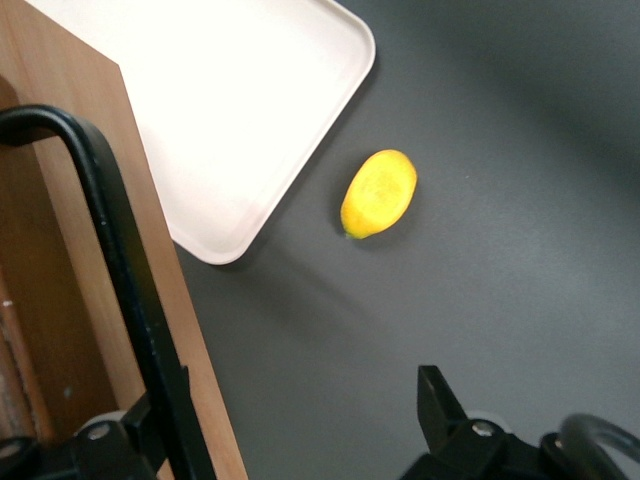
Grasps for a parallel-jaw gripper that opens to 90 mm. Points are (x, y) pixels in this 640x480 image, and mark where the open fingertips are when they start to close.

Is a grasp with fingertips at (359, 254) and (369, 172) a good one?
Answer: No

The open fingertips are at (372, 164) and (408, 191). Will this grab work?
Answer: No

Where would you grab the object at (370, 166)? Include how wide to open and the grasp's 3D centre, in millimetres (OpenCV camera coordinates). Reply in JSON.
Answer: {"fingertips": [[341, 178], [412, 214]], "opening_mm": 74, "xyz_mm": [49, -41, 357]}

